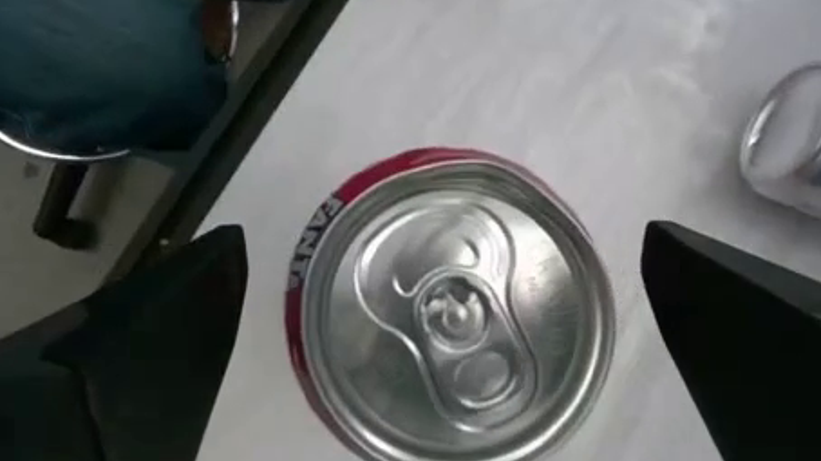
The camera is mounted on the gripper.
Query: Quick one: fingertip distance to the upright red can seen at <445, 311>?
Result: 10 millimeters
